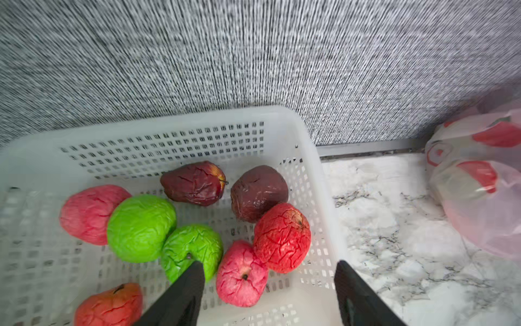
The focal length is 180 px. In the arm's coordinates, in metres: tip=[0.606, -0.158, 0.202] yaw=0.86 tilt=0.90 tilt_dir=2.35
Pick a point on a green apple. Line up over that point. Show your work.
Green apple: at (194, 242)
Where the gripper would land: (255, 260)
Error right in the picture ≈ -0.068 m
Error up in the picture ≈ 0.018 m
Picture right, in the arm's axes = (cos(yaw), sin(yaw)) = (cos(0.86), sin(0.86)) = (0.652, 0.758)
Picture up, in the arm's axes = (-sin(yaw), cos(yaw)) = (-0.758, 0.652)
Move = error right × picture right + error up × picture up = -0.068 × (0.652, 0.758) + 0.018 × (-0.758, 0.652) = (-0.058, -0.040) m
Goal = tip + move = (0.606, -0.158) + (-0.058, -0.040) = (0.548, -0.198) m
Length of the move = √((-0.058)² + (-0.040)²) = 0.070 m
Lined up before the move (within 0.02 m)? 0.070 ≥ 0.02, so no
